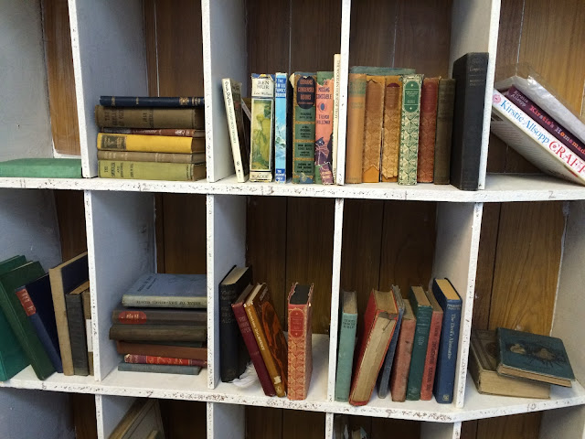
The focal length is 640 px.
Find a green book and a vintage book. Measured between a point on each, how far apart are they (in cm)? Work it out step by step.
Green book: pixel (419, 341), depth ≈ 106.4 cm
Vintage book: pixel (468, 120), depth ≈ 98.2 cm
Gap across the image ≈ 36.1 cm
Depth gap = 106.4 - 98.2 = 8.2 cm
Distance = √(gap across the image² + depth gap²) = √(36.1² + 8.2²) = 37.0 cm
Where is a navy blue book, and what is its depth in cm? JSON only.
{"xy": [447, 339], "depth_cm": 105.8}
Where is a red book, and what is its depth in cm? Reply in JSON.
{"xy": [373, 344], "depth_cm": 104.7}
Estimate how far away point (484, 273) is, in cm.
128.9
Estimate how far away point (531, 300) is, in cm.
128.7
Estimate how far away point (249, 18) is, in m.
1.24
